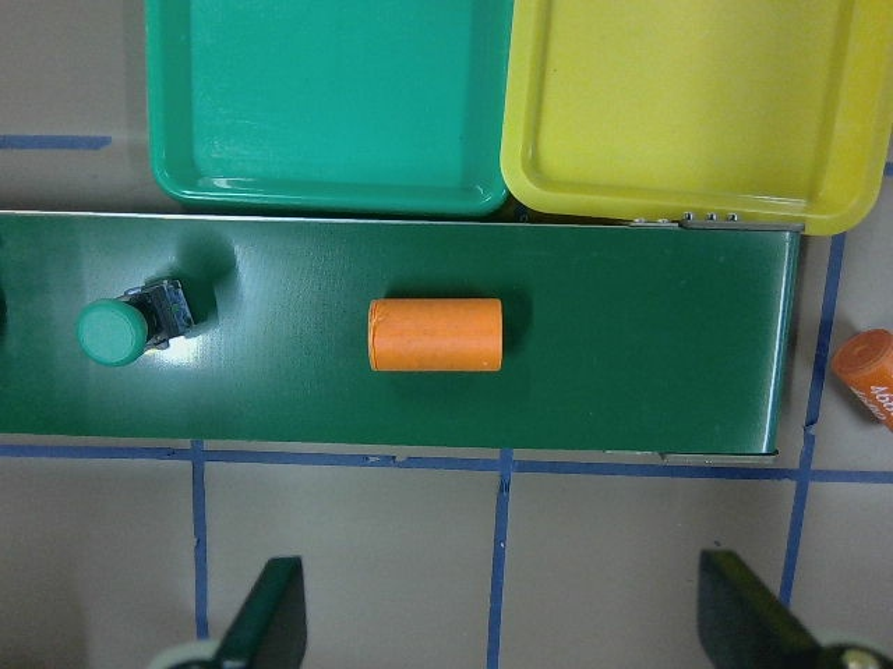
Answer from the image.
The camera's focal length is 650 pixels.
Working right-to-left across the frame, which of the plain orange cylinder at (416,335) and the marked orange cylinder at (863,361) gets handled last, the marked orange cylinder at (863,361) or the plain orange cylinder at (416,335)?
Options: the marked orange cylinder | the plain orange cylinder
the plain orange cylinder

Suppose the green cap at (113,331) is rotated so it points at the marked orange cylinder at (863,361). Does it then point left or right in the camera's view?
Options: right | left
right

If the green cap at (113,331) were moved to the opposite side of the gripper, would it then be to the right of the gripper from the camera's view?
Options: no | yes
yes

